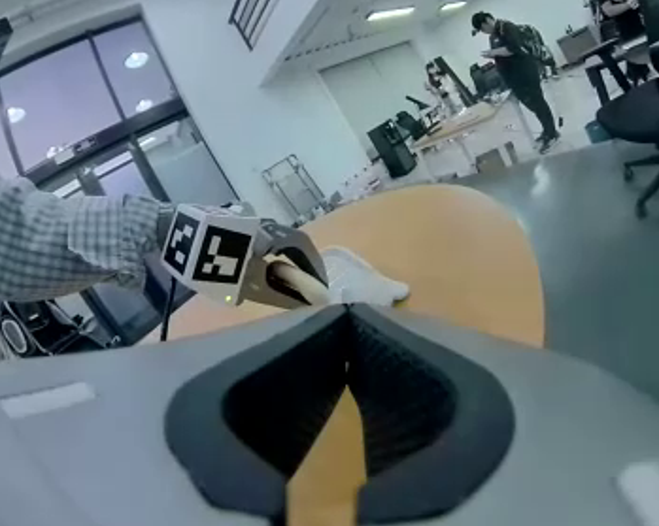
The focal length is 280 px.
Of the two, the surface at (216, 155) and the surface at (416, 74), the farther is the surface at (416, 74).
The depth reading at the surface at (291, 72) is 3.72 m.
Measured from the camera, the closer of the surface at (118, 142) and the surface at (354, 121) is the surface at (118, 142).
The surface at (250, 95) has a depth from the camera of 3.53 m.
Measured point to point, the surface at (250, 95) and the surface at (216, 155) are 1.03 m apart.
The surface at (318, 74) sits 3.91 m from the camera.
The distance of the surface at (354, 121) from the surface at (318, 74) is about 1.00 m.
